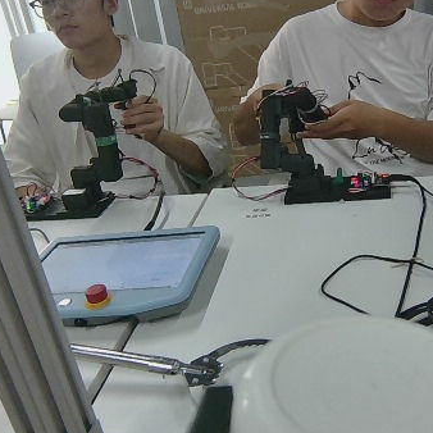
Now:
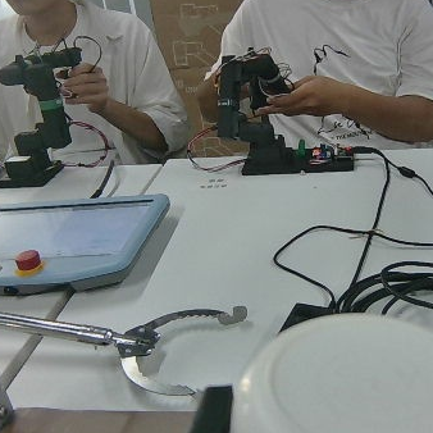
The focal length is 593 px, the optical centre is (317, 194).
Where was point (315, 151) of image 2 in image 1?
[353, 180]
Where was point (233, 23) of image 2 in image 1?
[270, 51]
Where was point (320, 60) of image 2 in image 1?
[354, 87]
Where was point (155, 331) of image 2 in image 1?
[218, 360]
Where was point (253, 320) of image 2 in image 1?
hidden
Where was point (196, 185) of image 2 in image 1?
[242, 214]
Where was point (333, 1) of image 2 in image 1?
[367, 30]
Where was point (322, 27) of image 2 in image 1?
[356, 55]
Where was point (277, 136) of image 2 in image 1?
[317, 166]
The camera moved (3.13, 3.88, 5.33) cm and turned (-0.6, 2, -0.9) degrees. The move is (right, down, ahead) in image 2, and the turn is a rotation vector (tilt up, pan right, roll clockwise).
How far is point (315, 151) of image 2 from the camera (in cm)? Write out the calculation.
Match in image 1: (353, 180)
Lens distortion: small
Without the rotation = (353, 180) rotated by (0.6, -2, 0.9) degrees = (333, 174)
Shift in y = 174 - 151 = 23 px
Pixels from centre = 174 - 194 = -20 px
Depth = (focal length × move down - pixels from centre × move ahead) / shift = (593 × 3.88 - (-20) × 5.33) / 23 = (2300.84 - (-106.6)) / 23 = 2407.44 / 23 = 104.7 cm
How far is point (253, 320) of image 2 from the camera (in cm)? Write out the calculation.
Match in image 1: hidden, so can't triangulate
Depth ≈ 67.7 cm
